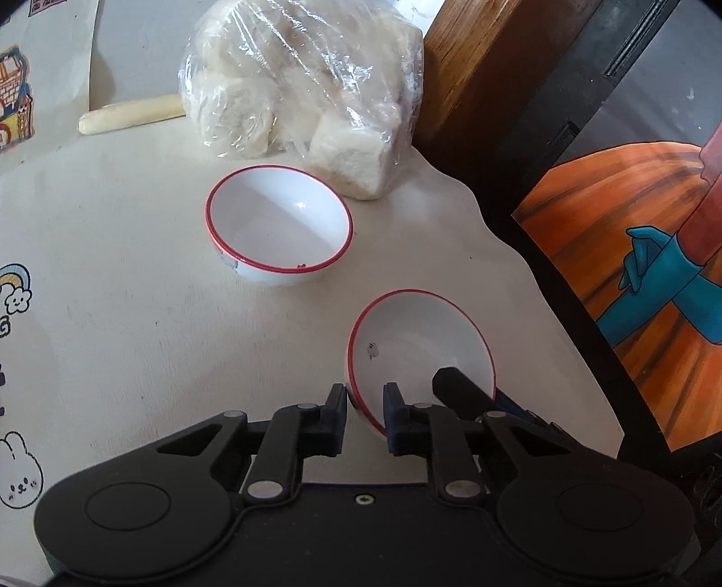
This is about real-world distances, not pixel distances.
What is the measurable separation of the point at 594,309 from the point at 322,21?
22.97 inches

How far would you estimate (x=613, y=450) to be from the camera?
0.247 metres

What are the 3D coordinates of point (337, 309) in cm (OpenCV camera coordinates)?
(-1.7, -0.1, 21.3)

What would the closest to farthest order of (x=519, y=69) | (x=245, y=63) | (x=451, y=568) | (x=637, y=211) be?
(x=451, y=568), (x=245, y=63), (x=519, y=69), (x=637, y=211)

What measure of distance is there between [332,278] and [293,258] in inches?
1.16

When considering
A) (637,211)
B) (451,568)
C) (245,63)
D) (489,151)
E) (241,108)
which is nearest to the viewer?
(451,568)

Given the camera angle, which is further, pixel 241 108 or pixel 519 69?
pixel 519 69

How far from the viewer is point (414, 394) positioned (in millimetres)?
185

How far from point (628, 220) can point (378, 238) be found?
430 mm

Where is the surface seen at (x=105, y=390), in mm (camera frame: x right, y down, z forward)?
(-133, 40, 133)

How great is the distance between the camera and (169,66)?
215 mm

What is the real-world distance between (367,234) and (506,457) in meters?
0.214

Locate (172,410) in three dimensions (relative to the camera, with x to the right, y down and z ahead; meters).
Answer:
(-0.096, 0.049, 0.145)

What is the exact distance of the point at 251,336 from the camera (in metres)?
0.183

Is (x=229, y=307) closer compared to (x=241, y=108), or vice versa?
(x=229, y=307)

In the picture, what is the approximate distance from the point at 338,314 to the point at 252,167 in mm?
112

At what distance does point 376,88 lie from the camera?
0.671 ft

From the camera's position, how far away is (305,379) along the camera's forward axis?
0.596 ft

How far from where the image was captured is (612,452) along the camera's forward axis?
0.245m

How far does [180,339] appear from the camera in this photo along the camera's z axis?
165 mm

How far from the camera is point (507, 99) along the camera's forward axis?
1.265 feet

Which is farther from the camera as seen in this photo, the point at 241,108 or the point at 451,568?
the point at 241,108

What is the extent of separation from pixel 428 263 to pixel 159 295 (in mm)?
199
